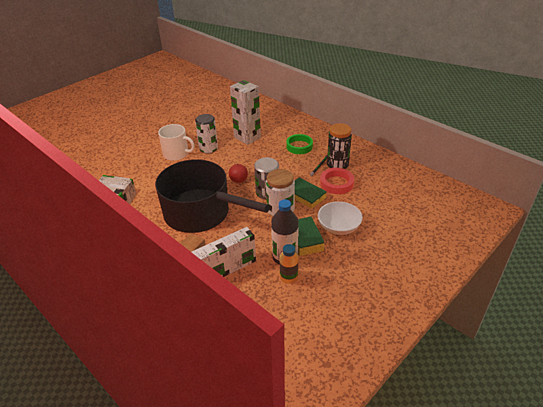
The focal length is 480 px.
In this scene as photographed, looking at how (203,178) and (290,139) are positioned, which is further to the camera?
(290,139)

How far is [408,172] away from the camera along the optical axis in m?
1.553

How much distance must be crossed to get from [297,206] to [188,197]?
0.336 metres

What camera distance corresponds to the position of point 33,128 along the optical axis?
1.812 meters

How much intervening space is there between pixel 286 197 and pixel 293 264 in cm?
24.4

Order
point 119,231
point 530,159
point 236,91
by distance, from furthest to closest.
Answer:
point 236,91
point 530,159
point 119,231

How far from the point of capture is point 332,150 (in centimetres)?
152.2

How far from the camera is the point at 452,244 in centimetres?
130.3

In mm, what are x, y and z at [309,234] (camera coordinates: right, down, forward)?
(101, 83, 1295)

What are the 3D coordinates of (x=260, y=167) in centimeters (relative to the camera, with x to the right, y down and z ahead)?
(-3.3, -10.6, 140.6)

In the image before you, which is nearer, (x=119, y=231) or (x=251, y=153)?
(x=119, y=231)

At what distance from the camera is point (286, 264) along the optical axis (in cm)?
116.9

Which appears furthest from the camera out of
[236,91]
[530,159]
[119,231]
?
[236,91]

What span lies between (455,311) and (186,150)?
1154 mm

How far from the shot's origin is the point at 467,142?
1.426 metres

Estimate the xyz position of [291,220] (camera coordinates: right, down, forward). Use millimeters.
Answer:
(49, 42, 1176)

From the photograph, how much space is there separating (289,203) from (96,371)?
953 mm

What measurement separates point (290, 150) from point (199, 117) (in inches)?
12.83

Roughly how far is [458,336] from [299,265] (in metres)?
0.919

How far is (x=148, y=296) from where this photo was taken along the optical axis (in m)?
0.726

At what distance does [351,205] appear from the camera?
137.7 centimetres

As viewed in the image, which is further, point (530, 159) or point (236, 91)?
point (236, 91)

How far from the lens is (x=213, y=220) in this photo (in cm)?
135.7
